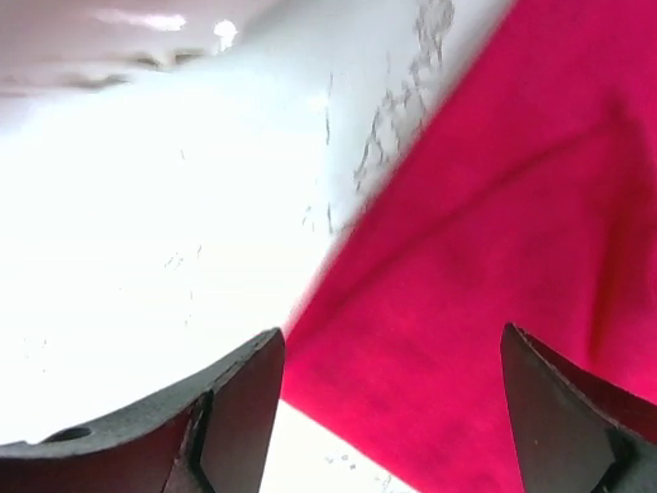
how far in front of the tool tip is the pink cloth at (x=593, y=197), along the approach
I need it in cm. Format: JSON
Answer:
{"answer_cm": 3.9}
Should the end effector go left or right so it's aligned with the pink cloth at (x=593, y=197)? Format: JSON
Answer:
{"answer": "right"}
